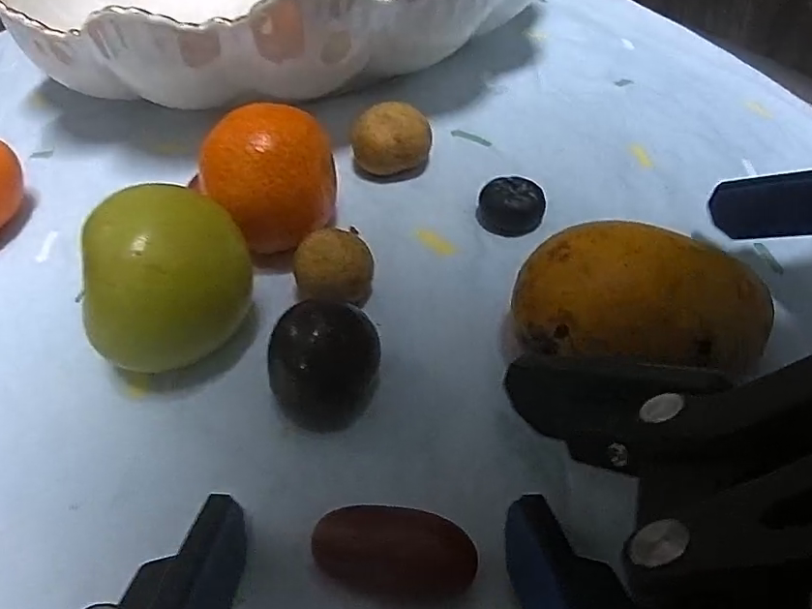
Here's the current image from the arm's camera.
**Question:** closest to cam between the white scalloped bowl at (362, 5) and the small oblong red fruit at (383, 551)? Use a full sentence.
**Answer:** For the white scalloped bowl at (362, 5) versus the small oblong red fruit at (383, 551), closer to the camera is the small oblong red fruit.

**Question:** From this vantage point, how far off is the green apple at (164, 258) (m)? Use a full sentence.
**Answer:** The green apple at (164, 258) appears at a camera distance of 0.127 metres.

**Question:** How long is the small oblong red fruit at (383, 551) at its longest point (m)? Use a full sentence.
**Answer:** From one end to the other, the small oblong red fruit at (383, 551) is roughly 0.033 metres.

